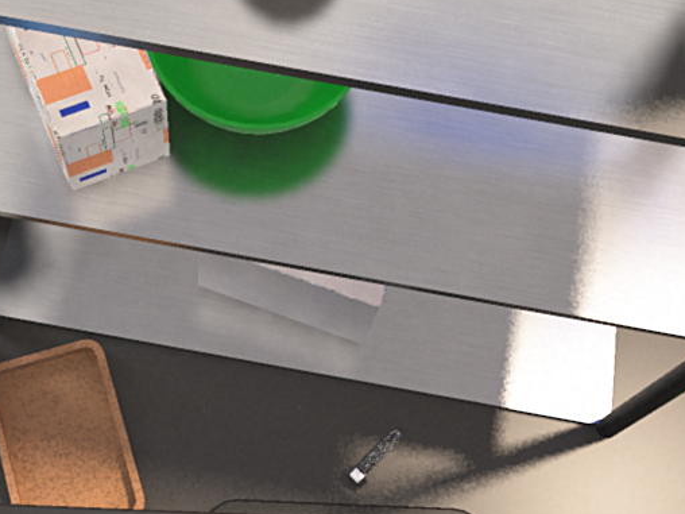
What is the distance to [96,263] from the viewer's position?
0.92m

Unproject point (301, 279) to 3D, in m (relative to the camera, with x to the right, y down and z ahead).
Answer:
(-0.031, 0.017, 0.832)

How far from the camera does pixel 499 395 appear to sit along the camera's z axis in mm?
917

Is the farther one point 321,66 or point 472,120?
point 472,120

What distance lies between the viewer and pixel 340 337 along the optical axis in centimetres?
91.9

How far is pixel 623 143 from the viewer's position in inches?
29.56

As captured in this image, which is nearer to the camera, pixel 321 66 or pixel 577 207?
pixel 321 66

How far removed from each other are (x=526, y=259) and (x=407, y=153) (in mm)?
102

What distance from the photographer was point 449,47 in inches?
19.43

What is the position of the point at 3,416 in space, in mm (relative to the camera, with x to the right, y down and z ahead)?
(-268, 126, 867)

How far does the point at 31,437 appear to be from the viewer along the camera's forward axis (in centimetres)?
86.3

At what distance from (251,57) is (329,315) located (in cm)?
42.2

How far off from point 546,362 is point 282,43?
519 mm

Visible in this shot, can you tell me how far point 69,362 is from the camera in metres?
0.89

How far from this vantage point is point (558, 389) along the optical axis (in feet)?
3.03
